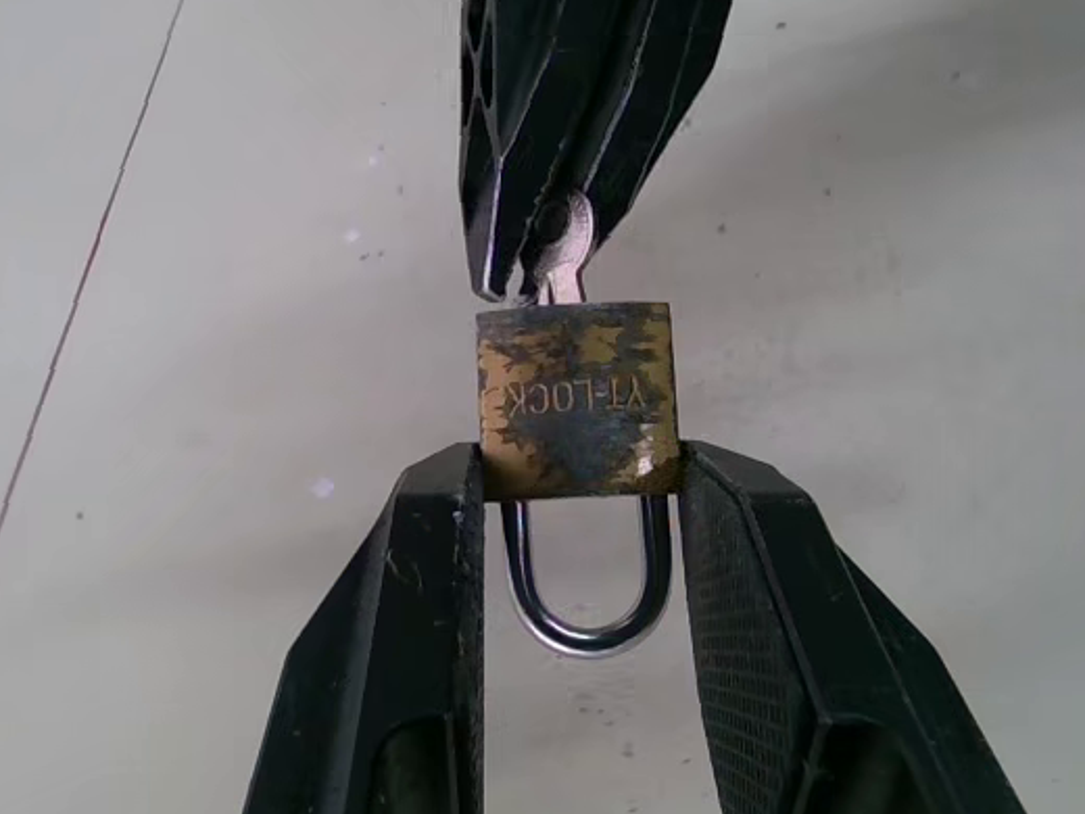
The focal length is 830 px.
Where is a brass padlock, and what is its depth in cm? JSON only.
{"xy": [576, 382], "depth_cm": 9.6}
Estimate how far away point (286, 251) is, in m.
0.262
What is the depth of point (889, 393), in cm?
18.2
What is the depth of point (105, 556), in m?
0.211
